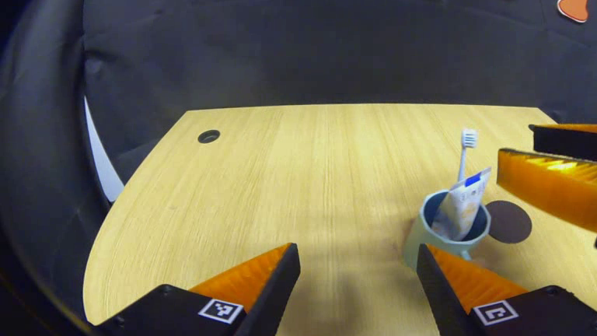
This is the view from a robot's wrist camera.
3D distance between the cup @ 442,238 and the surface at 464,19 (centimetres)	51.6
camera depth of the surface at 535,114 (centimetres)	46.6
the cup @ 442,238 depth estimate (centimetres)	19.4
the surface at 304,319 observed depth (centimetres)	24.5
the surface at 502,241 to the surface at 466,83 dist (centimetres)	45.2
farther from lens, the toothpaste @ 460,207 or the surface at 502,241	surface at 502,241
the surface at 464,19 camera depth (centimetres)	35.4
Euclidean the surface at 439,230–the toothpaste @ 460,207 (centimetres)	5.2
